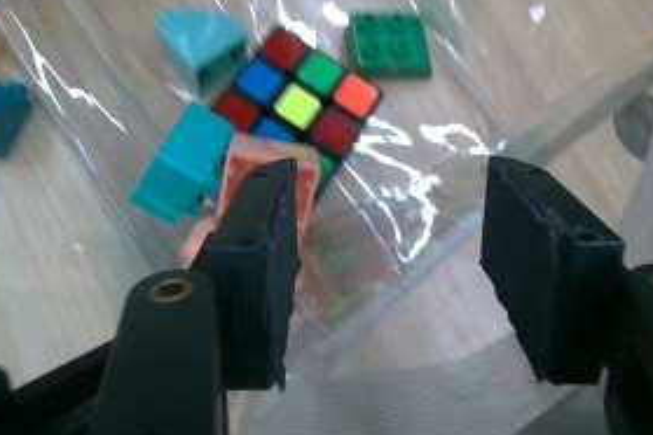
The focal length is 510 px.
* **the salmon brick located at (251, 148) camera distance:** 18.3 cm
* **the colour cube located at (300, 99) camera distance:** 20.8 cm
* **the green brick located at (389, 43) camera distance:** 27.1 cm
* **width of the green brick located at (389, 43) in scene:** 4.4 cm
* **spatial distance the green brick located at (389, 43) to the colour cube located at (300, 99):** 8.4 cm
